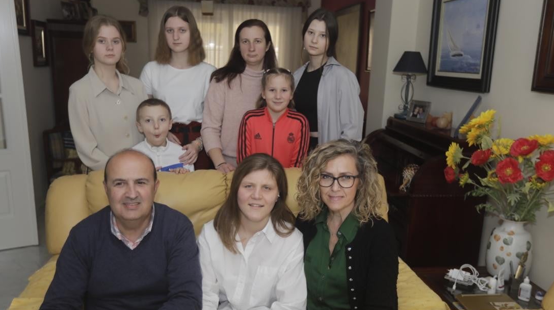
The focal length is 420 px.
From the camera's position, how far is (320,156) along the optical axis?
4.96 ft

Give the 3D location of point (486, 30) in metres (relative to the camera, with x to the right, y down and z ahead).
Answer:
(1.27, -0.75, 2.53)

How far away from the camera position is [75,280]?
140 cm

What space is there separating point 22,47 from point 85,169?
206 centimetres

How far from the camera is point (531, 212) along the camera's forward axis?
198 cm

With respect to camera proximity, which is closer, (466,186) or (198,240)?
(198,240)

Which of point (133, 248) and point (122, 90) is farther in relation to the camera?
point (122, 90)

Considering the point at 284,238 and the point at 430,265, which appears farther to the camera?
the point at 430,265

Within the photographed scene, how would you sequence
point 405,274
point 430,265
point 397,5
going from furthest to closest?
point 397,5, point 430,265, point 405,274

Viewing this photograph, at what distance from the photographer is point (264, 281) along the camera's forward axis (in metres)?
1.49

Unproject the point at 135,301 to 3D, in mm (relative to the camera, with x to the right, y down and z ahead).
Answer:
(-480, 499, 1459)

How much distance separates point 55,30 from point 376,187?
409cm

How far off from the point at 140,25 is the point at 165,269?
5.48 meters

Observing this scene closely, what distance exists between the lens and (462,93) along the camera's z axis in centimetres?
283

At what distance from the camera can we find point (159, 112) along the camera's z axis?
209cm

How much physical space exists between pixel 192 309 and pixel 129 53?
5548 millimetres

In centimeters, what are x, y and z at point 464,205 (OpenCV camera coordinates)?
(111, 30, 249)

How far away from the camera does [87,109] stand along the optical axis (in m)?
2.14

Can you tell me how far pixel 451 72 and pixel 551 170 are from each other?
4.27 feet

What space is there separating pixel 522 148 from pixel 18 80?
324 cm

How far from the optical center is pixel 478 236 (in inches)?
101

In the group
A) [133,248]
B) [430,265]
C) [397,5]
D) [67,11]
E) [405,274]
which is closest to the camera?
[133,248]

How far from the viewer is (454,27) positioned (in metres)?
2.87
